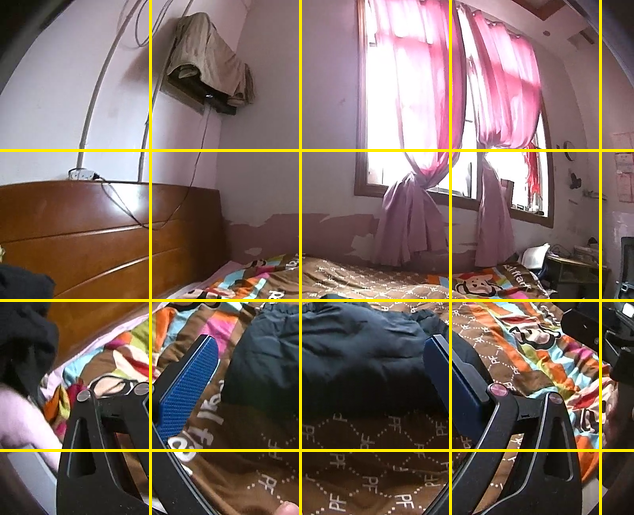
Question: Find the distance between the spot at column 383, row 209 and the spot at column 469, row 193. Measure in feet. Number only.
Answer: 2.4

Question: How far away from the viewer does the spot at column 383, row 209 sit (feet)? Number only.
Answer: 4.6

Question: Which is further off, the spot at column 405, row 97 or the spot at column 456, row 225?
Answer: spot at column 456, row 225

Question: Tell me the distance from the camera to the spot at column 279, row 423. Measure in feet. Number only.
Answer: 1.2

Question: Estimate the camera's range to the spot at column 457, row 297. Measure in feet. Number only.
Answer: 2.7

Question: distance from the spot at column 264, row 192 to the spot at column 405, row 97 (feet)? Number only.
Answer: 3.6

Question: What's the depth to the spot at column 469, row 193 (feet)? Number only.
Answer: 4.7

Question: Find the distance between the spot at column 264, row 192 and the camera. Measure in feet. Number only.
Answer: 4.9

